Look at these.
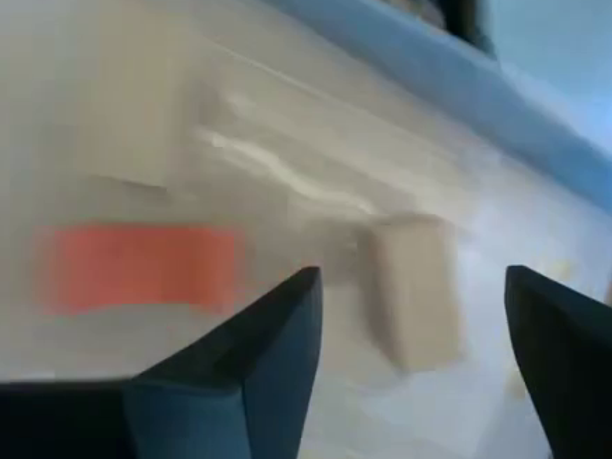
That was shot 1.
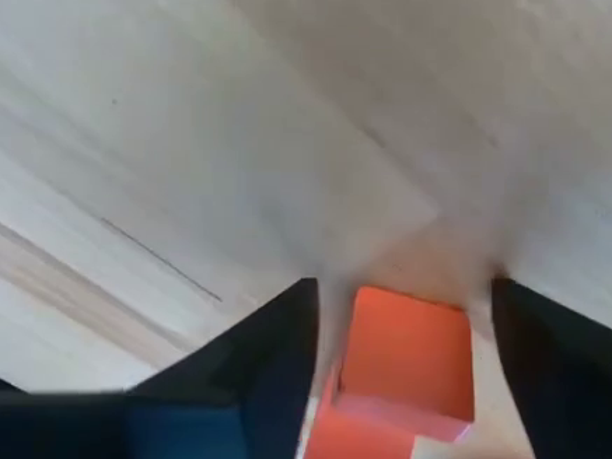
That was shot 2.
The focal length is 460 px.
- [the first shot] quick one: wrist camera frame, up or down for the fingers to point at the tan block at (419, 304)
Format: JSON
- {"value": "down"}
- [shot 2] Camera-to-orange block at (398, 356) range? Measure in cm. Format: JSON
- {"value_cm": 9.7}
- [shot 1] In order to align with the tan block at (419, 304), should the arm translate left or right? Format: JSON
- {"value": "right"}
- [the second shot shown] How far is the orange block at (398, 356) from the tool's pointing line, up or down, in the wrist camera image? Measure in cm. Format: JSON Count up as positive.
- {"up_cm": -0.6}
